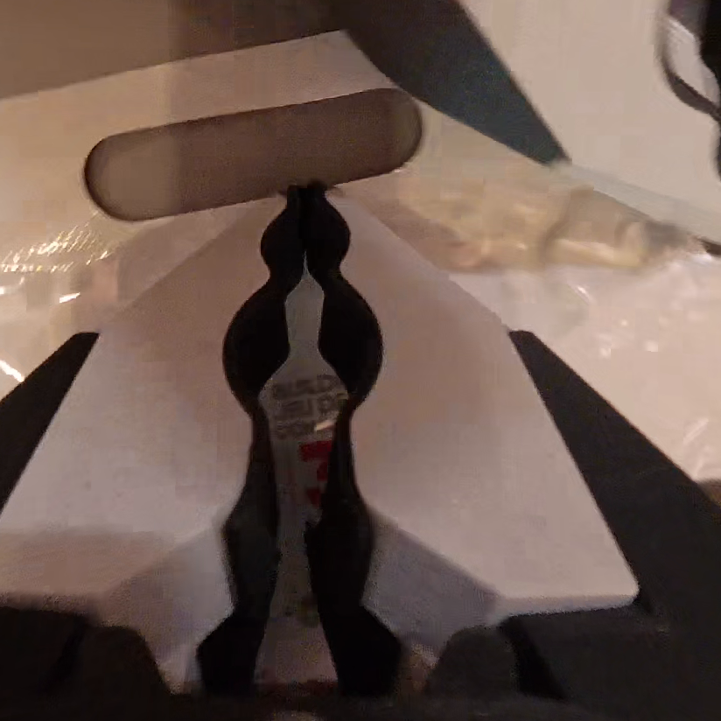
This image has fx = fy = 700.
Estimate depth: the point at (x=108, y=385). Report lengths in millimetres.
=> 85 millimetres
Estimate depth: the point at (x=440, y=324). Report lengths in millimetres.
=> 98 millimetres
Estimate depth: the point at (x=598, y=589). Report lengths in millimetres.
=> 70 millimetres
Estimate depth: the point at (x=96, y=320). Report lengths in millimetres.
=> 150 millimetres
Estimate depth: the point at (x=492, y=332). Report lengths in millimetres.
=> 98 millimetres
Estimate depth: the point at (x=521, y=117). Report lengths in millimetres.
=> 105 millimetres
